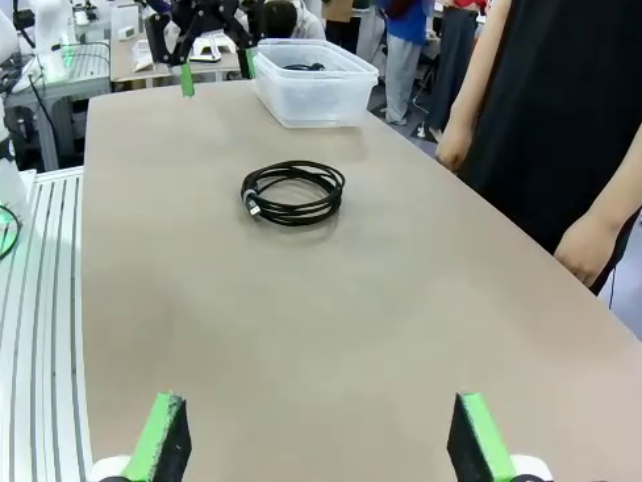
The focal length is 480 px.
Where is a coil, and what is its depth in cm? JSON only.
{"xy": [294, 191], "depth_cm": 68.1}
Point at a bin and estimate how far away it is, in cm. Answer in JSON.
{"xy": [316, 82], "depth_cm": 80.7}
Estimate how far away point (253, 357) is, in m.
0.434
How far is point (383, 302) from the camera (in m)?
0.508
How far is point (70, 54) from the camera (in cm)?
209.5
